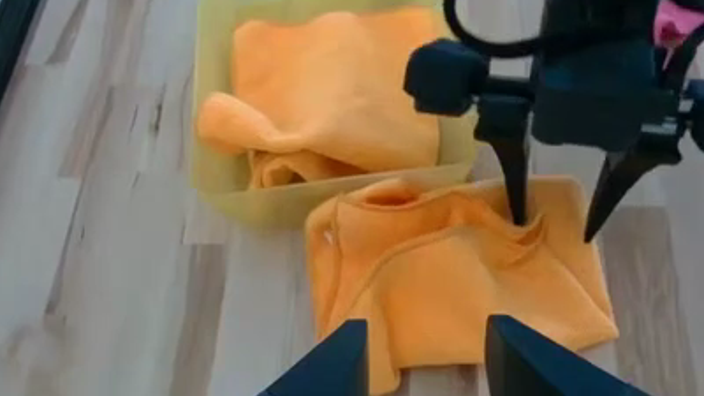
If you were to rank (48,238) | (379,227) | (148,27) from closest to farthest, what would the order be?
(379,227), (48,238), (148,27)

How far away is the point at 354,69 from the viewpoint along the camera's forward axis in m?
0.426

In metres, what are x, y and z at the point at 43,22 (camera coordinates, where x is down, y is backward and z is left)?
(-0.163, -0.551, 0.287)

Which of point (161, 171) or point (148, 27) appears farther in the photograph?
point (148, 27)

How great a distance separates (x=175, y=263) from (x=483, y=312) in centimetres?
22.2

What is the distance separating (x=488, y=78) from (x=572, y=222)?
0.376 ft

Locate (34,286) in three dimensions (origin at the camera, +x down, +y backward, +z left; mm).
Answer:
(65, -420, 233)

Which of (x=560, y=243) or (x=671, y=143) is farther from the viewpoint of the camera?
(x=560, y=243)

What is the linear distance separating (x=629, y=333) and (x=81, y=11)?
539 mm

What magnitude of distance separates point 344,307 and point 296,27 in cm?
25.5

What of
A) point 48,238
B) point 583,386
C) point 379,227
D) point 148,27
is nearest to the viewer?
point 583,386

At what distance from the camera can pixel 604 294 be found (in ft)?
1.145

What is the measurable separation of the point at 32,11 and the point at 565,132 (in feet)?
1.687

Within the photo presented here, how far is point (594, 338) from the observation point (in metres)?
0.342

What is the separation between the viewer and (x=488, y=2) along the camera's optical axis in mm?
497

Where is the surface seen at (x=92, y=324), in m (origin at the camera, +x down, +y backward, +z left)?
(0.090, -0.400, 0.183)

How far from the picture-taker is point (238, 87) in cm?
46.3

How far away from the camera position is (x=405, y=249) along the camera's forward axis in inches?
13.45

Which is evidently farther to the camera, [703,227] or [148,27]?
[148,27]

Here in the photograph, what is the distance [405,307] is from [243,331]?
11.5cm

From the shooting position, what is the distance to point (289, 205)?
0.378m

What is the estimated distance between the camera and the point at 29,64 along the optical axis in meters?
0.527

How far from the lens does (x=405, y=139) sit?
394mm
